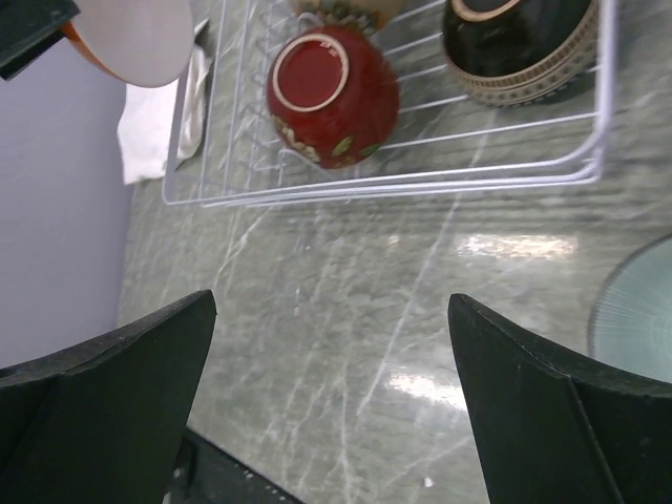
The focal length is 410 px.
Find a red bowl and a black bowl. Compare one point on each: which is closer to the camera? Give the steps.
Red bowl: at (332, 88), depth ≈ 30.0 cm
Black bowl: at (515, 51), depth ≈ 24.7 cm
Compare the depths: 24.7 < 30.0
Answer: black bowl
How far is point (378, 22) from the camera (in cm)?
35.7
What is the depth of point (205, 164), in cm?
60.8
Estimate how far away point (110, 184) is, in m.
0.814
